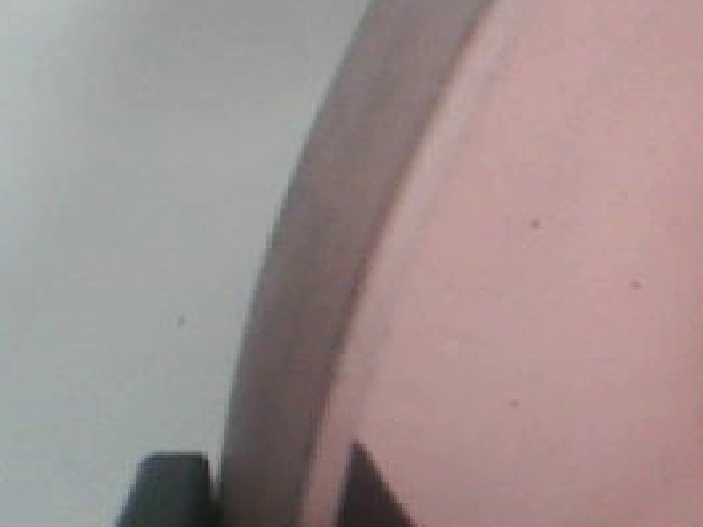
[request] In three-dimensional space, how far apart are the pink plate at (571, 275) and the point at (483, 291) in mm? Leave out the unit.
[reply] 12
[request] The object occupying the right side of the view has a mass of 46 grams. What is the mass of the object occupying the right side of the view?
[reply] Its mass is 46 grams.
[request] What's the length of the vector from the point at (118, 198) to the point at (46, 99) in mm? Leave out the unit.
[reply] 24
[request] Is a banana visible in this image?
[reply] No, it is not.
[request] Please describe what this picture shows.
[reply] The picture shows a close view of part of a pink, plate-like object with a curved edge against a pale grey surface, with two dark tips visible at the bottom.
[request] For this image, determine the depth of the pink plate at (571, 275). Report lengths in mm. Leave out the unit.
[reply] 136
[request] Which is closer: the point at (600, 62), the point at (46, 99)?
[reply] point at (600, 62)
